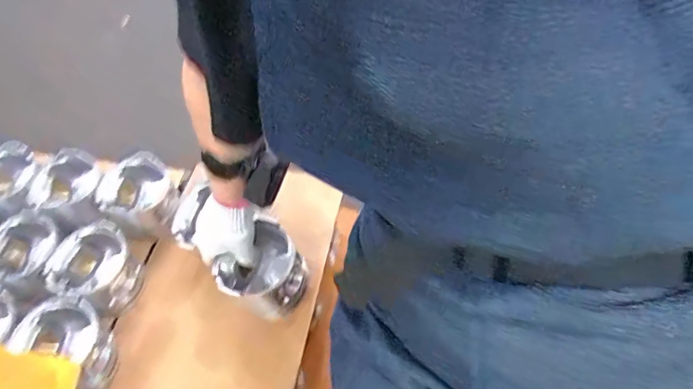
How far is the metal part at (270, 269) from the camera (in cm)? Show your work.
Opposite edges: (221, 254), (287, 314)
Actual size ≈ 12.3 cm
Size in the image = sqrt((287 - 221)^2 + (314 - 254)^2) = 89 px
Focal length ≈ 480 px
Distance from the camera = focal length * actual size / size in the image = 480 * 12.3 / 89 = 66.3 cm
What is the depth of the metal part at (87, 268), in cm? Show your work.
Opposite edges: (56, 247), (141, 286)
Actual size ≈ 14.2 cm
Size in the image = sqrt((141 - 56)^2 + (286 - 247)^2) = 94 px
Distance from the camera = focal length * actual size / size in the image = 480 * 14.2 / 94 = 72.5 cm
